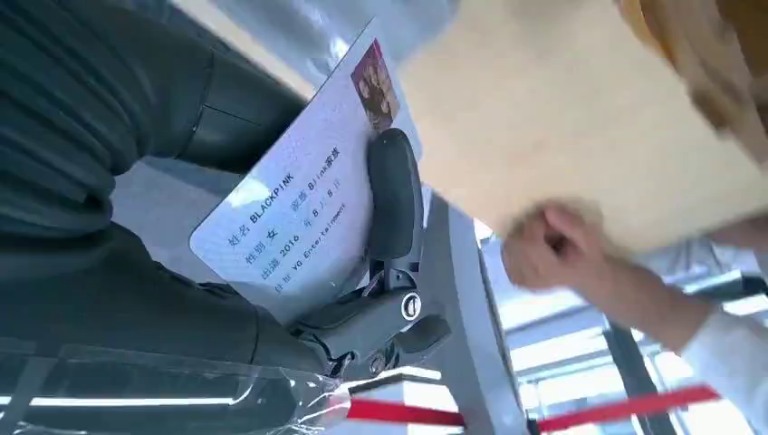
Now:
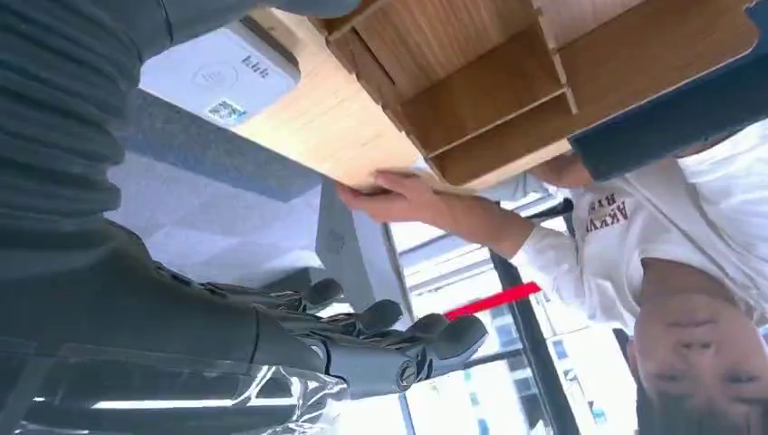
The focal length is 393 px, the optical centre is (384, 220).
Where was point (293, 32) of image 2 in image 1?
out of view
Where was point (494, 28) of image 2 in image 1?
out of view
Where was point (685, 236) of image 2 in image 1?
out of view
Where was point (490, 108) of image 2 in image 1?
out of view
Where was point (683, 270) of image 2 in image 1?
out of view
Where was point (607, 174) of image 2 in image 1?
out of view
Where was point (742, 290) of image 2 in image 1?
out of view
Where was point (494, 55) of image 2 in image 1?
out of view
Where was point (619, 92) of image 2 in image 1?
out of view
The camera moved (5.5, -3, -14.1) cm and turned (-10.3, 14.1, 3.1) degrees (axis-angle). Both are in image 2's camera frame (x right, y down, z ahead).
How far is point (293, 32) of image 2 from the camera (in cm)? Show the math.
Same point in image 1: out of view, so can't triangulate
Depth by eye ≈ 29.4 cm
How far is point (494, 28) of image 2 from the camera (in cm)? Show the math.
Same point in image 1: out of view, so can't triangulate
Depth by eye ≈ 25.3 cm
